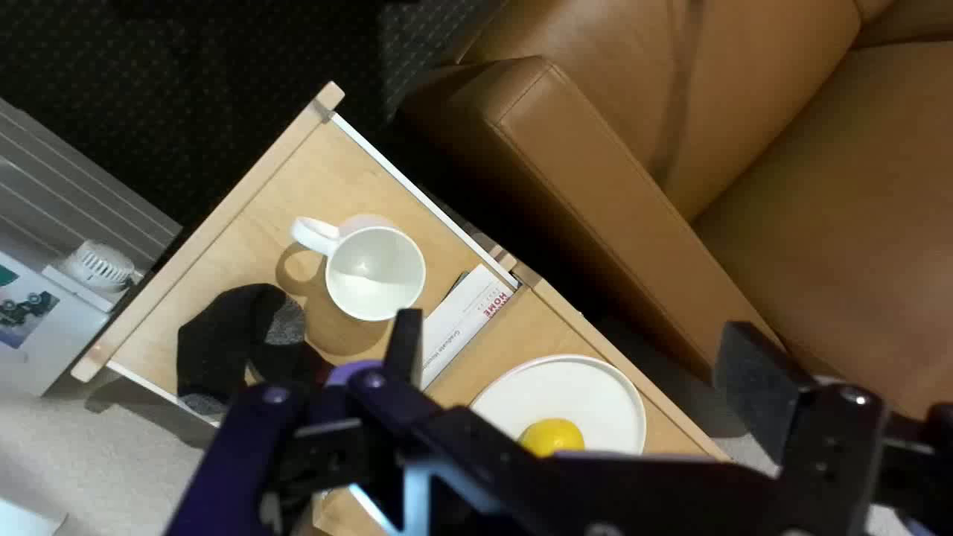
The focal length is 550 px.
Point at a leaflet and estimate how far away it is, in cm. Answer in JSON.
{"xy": [461, 320], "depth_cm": 62.5}
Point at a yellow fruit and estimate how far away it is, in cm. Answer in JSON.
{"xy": [552, 435], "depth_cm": 62.3}
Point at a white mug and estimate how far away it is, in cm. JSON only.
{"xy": [376, 274], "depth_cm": 56.9}
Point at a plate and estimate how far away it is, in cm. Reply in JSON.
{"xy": [588, 387], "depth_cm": 64.6}
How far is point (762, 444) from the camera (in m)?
0.14
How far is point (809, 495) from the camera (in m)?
0.08
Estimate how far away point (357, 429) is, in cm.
11.1
